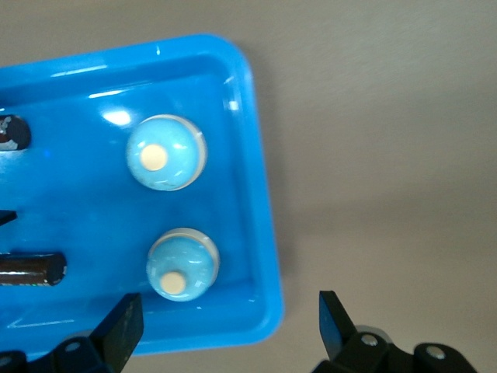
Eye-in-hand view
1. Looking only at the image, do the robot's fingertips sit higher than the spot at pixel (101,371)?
Yes.
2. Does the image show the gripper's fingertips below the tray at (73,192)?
Yes.
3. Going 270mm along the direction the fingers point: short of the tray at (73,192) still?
no
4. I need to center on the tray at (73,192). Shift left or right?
Measured against the claw, the tray at (73,192) lies left.
